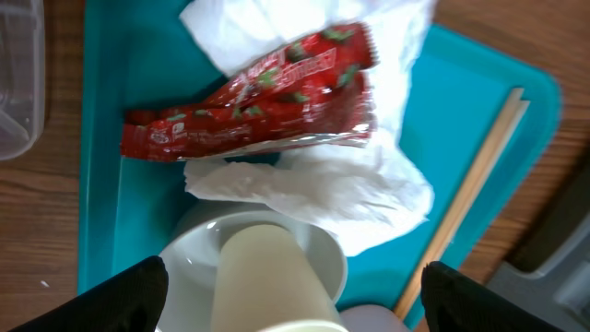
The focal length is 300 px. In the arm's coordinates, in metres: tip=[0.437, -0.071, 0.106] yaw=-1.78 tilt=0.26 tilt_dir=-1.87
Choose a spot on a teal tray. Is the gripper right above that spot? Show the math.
Teal tray: at (148, 68)
Where the gripper would land: (262, 180)
Offset right in the image ~ -0.050 m
Offset up in the image ~ 0.048 m
Image right, in the arm's axes = (cos(yaw), sin(yaw)) = (cos(-1.78), sin(-1.78)) = (-0.208, -0.978)
Image up, in the arm's axes = (-sin(yaw), cos(yaw)) = (0.978, -0.208)
Move = offset right * image right + offset up * image up = -0.050 * (-0.208, -0.978) + 0.048 * (0.978, -0.208) = (0.057, 0.039) m
Goal = tip + move = (0.437, -0.071) + (0.057, 0.039) = (0.494, -0.032) m
Length of the move = sqrt(0.057**2 + 0.039**2) = 0.069 m
Lined up (within 0.02 m)? 0.069 >= 0.02, so no
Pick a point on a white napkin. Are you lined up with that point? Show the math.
White napkin: at (355, 190)
Where the gripper would land: (262, 180)
Offset right in the image ~ 0.050 m
Offset up in the image ~ -0.012 m
Image right, in the arm's axes = (cos(yaw), sin(yaw)) = (cos(-1.78), sin(-1.78)) = (-0.208, -0.978)
Image up, in the arm's axes = (-sin(yaw), cos(yaw)) = (0.978, -0.208)
Move = offset right * image right + offset up * image up = 0.050 * (-0.208, -0.978) + (-0.012) * (0.978, -0.208) = (-0.022, -0.046) m
Goal = tip + move = (0.437, -0.071) + (-0.022, -0.046) = (0.415, -0.117) m
Length of the move = sqrt((-0.022)**2 + (-0.046)**2) = 0.051 m
Lined up (within 0.02 m)? 0.051 >= 0.02, so no
